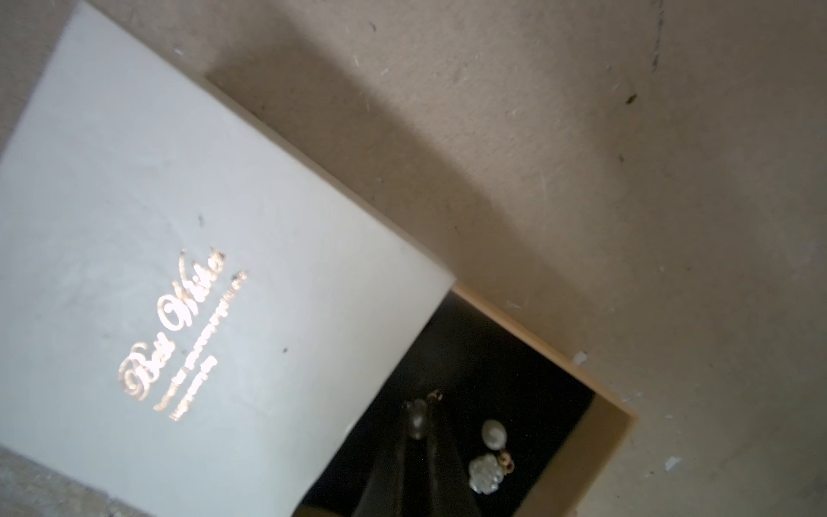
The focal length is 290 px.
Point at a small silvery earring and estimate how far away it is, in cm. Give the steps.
Pixel: (489, 467)
Endpoints: (482, 493), (504, 428)
Span in the image = √((504 − 482)² + (493 − 428)²) = 69 px
True span ≈ 2.3 cm
Depth = focal length × true span / span in the image = 290 × 2.3 / 69 = 9.7 cm
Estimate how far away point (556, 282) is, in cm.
11.2
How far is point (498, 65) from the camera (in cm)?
9.7
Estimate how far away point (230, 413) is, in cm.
7.2
